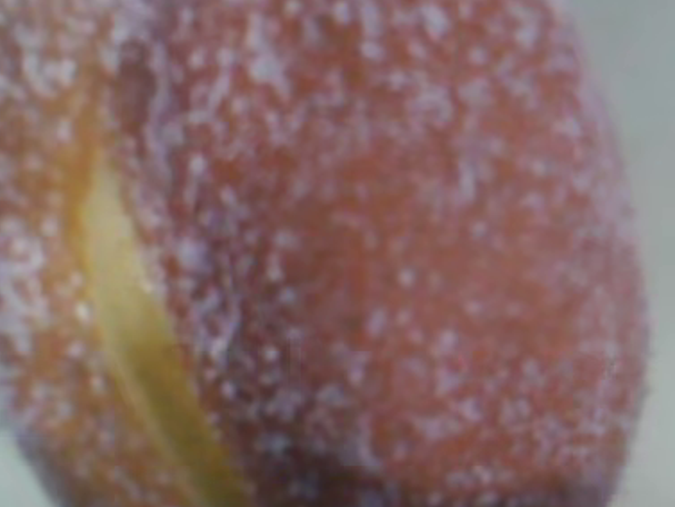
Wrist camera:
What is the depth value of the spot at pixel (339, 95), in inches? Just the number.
3
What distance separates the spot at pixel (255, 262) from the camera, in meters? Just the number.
0.07
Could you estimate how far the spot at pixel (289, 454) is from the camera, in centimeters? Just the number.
8
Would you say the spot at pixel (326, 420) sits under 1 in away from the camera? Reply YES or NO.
NO
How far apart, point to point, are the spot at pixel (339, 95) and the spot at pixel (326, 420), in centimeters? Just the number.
3
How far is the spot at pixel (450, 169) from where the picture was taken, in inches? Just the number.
3
